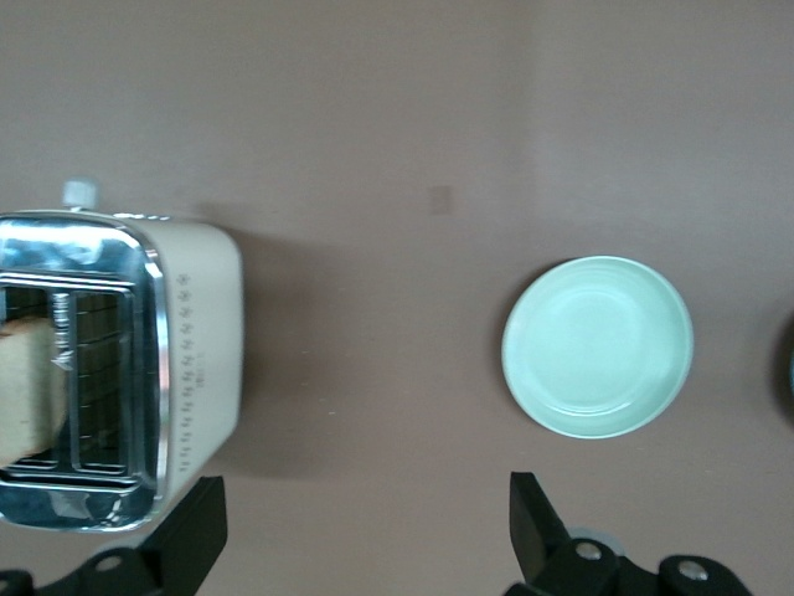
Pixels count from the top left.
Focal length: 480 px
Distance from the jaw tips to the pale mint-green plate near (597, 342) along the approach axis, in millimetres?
about 362 millimetres

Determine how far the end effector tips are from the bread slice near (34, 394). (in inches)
about 12.8 inches

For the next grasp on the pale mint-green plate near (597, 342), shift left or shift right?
right

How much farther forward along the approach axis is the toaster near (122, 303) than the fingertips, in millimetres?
about 187 millimetres

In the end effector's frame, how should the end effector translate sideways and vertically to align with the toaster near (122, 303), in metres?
0.193 metres to the left, 0.046 metres up

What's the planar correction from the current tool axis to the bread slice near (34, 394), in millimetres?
264 millimetres to the left, 22 millimetres down

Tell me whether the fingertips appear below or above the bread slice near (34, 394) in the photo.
below

